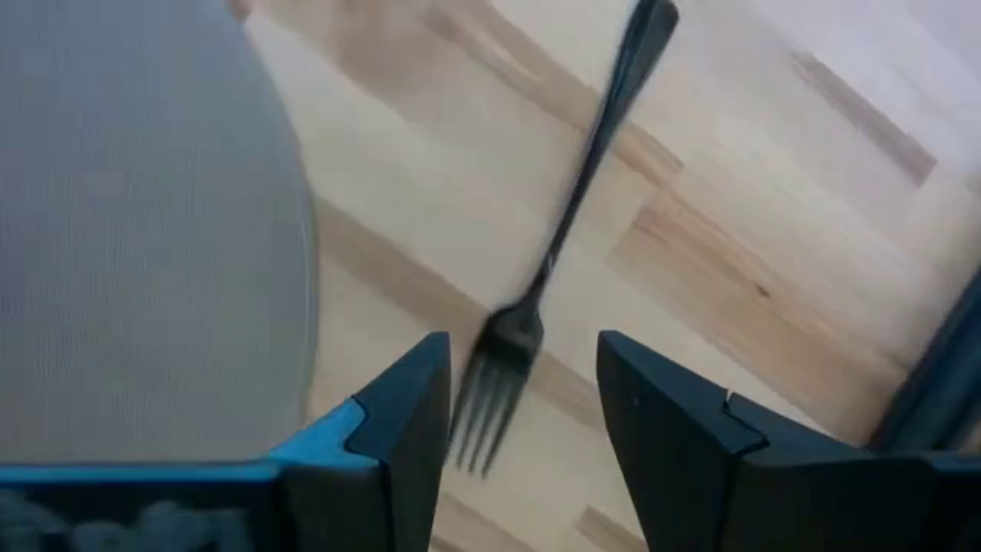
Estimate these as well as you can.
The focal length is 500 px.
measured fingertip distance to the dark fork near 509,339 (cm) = 11
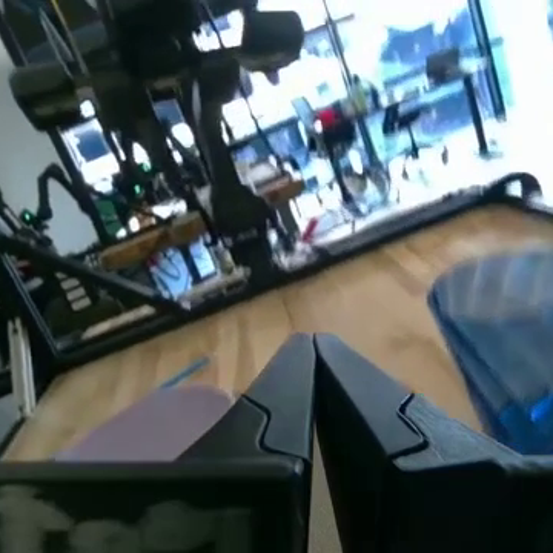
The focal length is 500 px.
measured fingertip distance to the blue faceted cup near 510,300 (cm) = 24
